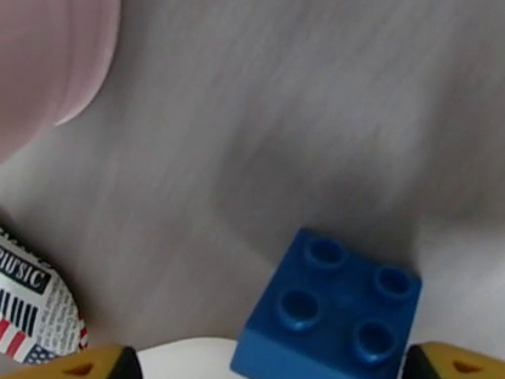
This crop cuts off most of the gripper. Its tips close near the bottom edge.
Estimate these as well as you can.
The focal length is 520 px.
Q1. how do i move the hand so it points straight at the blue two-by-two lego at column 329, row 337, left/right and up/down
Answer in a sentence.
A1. The alignment correction needed for the blue two-by-two lego at column 329, row 337 in the gripper frame is 0.6 centimeters to the right and 1.1 centimeters up.

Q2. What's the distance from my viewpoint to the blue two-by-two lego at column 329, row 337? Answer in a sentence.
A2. Measured from the camera, the blue two-by-two lego at column 329, row 337 is 8.5 centimeters away.

